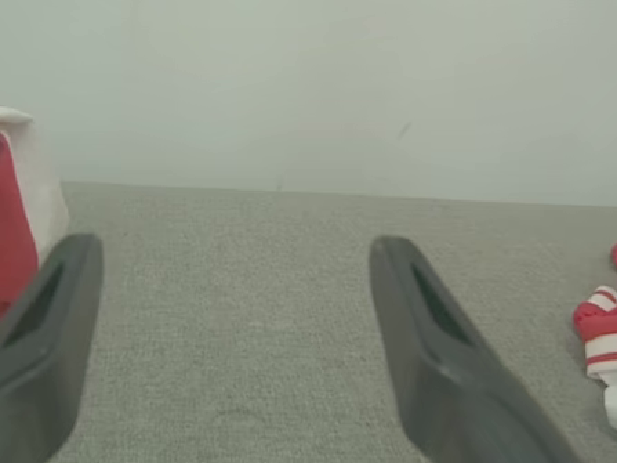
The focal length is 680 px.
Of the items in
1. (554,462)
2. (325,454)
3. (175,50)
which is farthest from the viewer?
(175,50)

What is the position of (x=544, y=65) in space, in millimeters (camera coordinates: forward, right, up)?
(687, 225, 161)

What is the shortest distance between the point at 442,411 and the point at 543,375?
269 millimetres

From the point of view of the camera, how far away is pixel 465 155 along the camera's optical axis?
2.346ft

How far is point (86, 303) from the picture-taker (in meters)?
0.09

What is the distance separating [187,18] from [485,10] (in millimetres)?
277

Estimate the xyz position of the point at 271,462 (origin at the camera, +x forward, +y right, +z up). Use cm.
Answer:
(26.2, -1.5, -8.7)

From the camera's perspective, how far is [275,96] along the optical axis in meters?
0.64

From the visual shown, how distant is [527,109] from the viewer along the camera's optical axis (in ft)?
2.32

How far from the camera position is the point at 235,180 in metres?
0.67

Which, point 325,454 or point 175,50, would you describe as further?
point 175,50

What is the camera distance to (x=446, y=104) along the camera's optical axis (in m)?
0.68

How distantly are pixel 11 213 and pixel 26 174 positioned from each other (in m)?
0.02

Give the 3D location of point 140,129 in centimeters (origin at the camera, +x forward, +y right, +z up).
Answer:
(62.4, -16.0, 9.6)

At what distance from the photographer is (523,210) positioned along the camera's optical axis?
53.0 cm

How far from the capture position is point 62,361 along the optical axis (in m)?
0.08

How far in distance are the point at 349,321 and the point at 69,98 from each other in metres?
0.38

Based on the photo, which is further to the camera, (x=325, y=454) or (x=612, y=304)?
(x=612, y=304)

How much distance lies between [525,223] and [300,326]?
0.24 m

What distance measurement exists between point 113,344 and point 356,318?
4.73 inches

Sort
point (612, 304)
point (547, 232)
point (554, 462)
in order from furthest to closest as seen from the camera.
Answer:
point (547, 232) > point (612, 304) > point (554, 462)

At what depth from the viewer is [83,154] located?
622 mm
